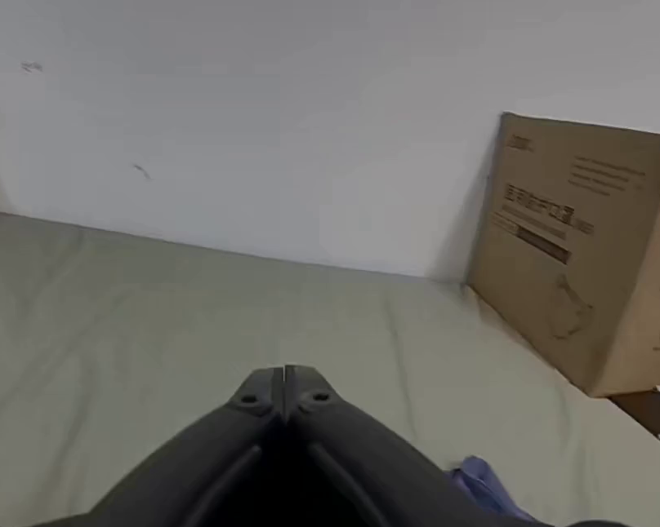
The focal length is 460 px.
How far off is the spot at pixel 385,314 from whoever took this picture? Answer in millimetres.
It's about 1006 millimetres away.
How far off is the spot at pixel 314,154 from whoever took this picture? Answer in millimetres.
It's about 1145 millimetres away.
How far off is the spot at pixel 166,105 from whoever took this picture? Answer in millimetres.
It's about 1033 millimetres away.
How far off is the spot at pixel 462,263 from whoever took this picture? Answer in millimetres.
It's about 1333 millimetres away.
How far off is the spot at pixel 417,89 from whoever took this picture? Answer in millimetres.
It's about 1138 millimetres away.
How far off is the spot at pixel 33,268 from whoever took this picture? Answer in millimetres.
It's about 788 millimetres away.
